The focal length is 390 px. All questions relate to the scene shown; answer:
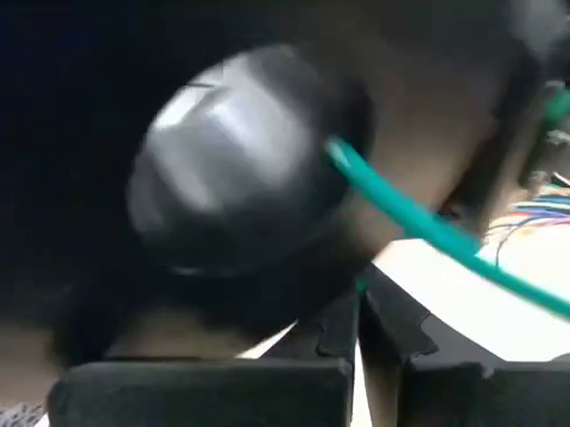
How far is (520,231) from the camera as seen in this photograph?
0.39 m

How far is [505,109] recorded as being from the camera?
6.1 cm

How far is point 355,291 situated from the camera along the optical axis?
0.09 meters

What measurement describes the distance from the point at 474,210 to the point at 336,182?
0.03 metres

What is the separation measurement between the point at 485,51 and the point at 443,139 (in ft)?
0.05

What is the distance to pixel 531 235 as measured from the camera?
385 millimetres

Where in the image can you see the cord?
(437, 231)

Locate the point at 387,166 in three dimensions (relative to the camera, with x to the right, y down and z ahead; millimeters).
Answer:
(18, -8, 66)

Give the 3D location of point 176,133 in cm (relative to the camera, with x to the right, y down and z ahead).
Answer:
(-1.9, -1.4, 7.0)

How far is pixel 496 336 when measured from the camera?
0.30m

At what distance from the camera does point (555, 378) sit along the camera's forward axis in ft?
0.10

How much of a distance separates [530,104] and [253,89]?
47 mm

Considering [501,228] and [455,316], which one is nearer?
[455,316]

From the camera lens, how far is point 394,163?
0.217ft

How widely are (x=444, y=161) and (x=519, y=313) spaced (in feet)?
1.05

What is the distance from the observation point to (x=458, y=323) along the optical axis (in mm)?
317

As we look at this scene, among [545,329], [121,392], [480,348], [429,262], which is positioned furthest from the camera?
[429,262]

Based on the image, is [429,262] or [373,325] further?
[429,262]
